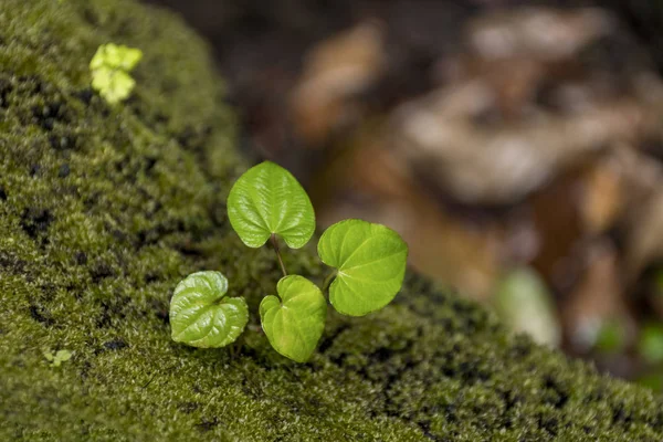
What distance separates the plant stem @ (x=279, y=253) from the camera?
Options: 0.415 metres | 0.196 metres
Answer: 0.196 metres
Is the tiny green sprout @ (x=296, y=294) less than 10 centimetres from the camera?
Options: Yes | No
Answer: No
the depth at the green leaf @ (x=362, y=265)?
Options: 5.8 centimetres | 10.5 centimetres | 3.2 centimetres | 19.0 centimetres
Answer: 19.0 centimetres
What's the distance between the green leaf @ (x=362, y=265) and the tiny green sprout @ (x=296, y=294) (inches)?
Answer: 0.7 inches
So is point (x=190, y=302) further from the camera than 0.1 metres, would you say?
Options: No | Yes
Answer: Yes
